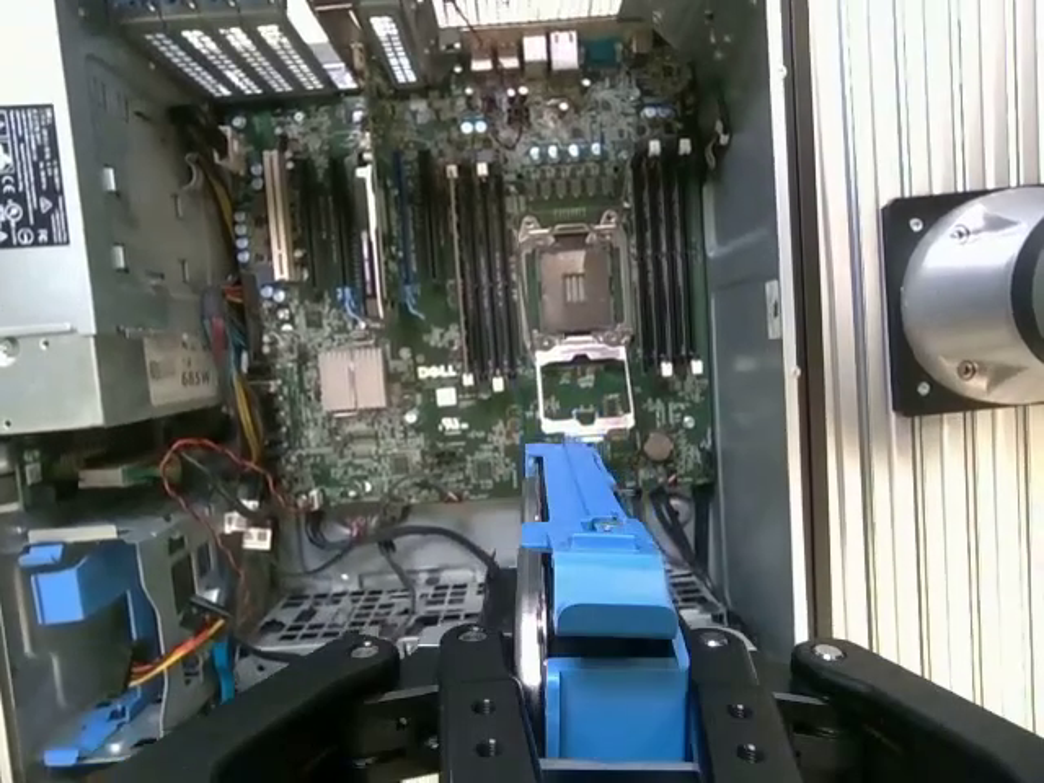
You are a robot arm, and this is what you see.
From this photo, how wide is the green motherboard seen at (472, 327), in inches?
12.1 in

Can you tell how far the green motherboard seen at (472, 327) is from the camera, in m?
0.448 m

